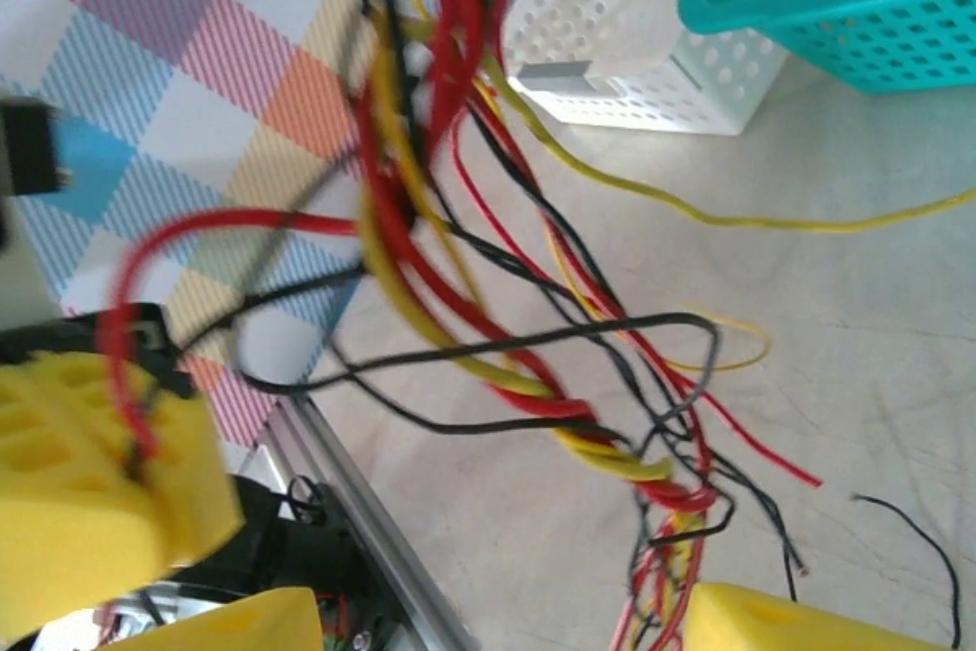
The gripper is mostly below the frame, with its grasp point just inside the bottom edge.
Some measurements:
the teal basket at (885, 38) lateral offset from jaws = right 6.3 inches
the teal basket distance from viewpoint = 10.2 inches
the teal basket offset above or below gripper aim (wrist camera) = up 3.3 inches
